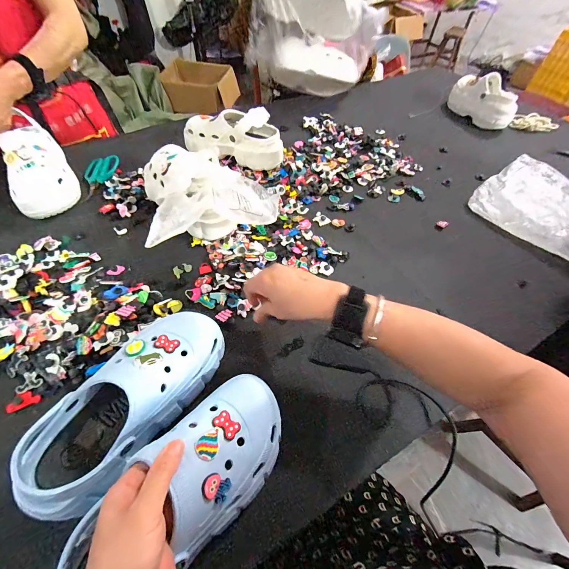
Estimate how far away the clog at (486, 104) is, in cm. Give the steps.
Edge pixels: (446, 101), (517, 101)
Real size ≈ 22.8 cm
Size in pixels = 517 - 446 = 71 px
Focal length ≈ 280 px
Depth = focal length * real size / size in pixels = 280 * 22.8 / 71 = 89.9 cm
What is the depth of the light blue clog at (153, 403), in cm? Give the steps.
Edge pixels: (211, 318), (20, 510)
Real size ≈ 31.8 cm
Size in pixels = sqrt((211 - 20)^2 + (510 - 318)^2) = 271 px
Depth = focal length * real size / size in pixels = 280 * 31.8 / 271 = 32.9 cm
